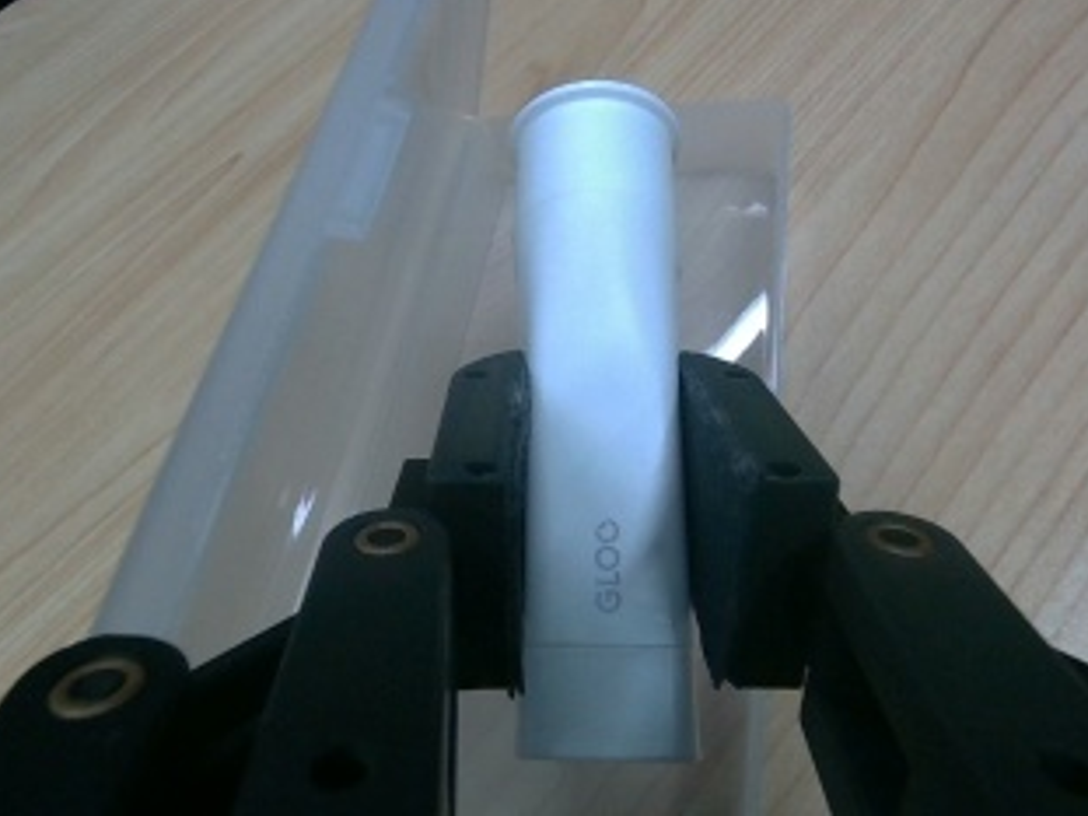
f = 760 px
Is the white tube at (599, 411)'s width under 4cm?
Yes

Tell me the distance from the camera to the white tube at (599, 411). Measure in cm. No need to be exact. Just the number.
9

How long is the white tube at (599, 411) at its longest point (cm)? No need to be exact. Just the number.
8

